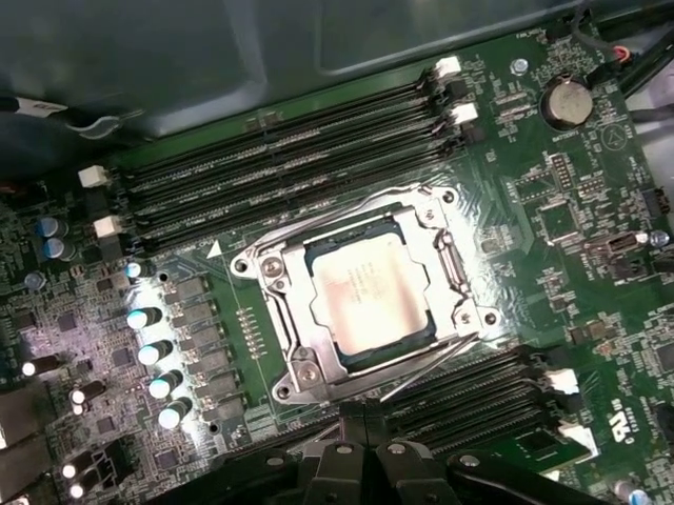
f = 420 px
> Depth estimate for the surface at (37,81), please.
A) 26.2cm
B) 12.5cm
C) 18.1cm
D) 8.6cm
B)
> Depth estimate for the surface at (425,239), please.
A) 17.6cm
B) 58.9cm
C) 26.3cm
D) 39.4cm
A)
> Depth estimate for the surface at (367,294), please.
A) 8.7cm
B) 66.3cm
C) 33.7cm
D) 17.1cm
D)
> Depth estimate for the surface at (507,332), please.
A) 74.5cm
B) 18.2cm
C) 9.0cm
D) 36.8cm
B)
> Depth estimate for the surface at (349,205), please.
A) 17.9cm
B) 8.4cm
A)
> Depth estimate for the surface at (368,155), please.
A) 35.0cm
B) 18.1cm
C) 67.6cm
B)
